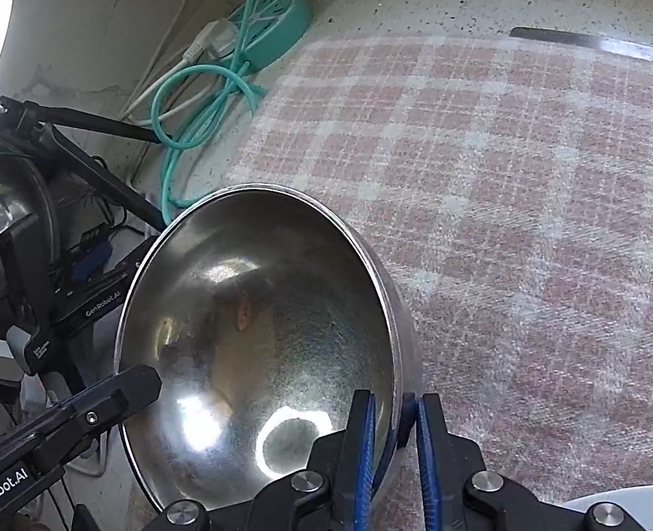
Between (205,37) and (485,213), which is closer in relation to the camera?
(485,213)

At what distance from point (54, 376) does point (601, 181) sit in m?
0.423

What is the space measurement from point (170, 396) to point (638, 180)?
0.798 feet

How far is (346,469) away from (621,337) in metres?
0.125

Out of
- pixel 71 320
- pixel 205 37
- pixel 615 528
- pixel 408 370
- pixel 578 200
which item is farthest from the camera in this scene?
pixel 205 37

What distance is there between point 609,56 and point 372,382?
8.82 inches

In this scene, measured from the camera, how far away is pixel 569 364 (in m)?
0.137

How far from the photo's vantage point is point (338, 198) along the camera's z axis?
22.2 cm

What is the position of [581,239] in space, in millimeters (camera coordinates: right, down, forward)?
(109, -13, 148)

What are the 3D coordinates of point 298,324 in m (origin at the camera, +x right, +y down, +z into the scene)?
(-0.012, 0.024, 0.164)

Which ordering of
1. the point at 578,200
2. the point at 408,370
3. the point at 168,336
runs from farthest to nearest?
1. the point at 168,336
2. the point at 578,200
3. the point at 408,370

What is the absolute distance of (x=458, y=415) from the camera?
6.13 inches

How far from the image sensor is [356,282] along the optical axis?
0.479ft

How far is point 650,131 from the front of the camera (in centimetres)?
14.2

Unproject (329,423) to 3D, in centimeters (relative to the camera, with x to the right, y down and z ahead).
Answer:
(0.0, 6.3, 15.1)

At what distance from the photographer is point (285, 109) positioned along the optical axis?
0.266 metres

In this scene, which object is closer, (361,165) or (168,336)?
(168,336)

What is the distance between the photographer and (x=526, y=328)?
0.494 ft

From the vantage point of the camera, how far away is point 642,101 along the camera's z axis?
5.84 inches

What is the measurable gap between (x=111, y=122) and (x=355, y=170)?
27.0 centimetres

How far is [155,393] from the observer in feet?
0.555

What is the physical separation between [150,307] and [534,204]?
0.614 ft
